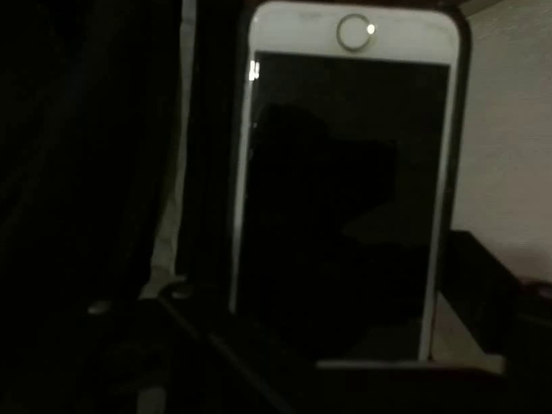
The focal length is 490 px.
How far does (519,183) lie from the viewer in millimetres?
296

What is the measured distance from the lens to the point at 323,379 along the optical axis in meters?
0.081

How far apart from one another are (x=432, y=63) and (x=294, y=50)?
4.0 cm

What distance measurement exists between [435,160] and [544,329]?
2.49 inches

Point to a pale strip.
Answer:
[189, 46]

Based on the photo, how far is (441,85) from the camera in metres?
0.147

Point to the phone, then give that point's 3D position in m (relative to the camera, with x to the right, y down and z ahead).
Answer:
(346, 194), at (0.021, -0.004, 0.152)

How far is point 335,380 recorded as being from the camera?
0.270 feet

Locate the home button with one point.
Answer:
(354, 33)

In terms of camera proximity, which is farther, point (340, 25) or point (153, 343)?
point (340, 25)

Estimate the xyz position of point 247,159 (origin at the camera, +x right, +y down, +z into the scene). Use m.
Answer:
(-0.009, -0.014, 0.148)

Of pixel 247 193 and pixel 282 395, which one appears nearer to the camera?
pixel 282 395

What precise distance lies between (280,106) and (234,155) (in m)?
0.020

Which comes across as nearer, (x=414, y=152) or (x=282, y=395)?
(x=282, y=395)

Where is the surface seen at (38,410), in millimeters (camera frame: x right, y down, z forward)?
(-39, 34, 78)

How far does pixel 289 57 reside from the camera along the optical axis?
14.3 cm

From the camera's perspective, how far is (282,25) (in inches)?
5.59

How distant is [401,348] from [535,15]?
30.7 centimetres

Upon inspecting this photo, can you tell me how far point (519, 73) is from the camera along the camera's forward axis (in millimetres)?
342

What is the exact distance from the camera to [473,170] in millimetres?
316
